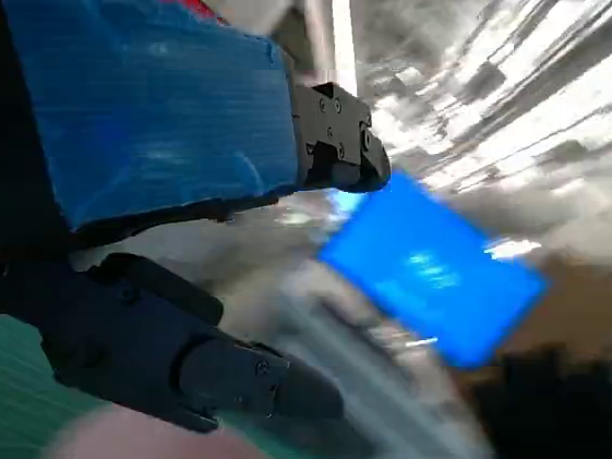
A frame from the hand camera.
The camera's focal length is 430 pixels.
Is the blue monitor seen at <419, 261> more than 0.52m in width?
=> No.
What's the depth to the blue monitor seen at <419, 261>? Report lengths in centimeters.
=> 123.2cm.
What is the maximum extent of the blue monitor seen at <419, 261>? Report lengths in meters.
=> 0.553m.
